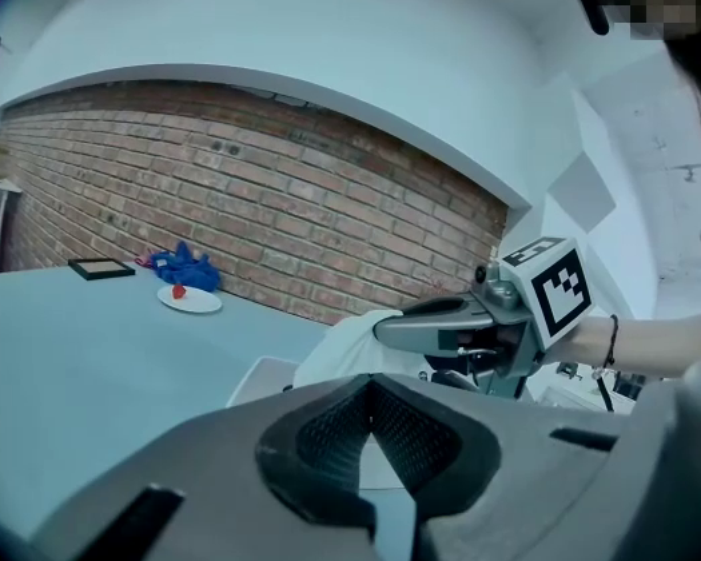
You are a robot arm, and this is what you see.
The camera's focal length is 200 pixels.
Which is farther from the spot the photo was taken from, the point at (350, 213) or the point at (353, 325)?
The point at (350, 213).
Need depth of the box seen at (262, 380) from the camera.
20.5 centimetres.
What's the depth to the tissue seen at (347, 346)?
18.1 centimetres.
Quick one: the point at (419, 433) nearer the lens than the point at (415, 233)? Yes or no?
Yes.
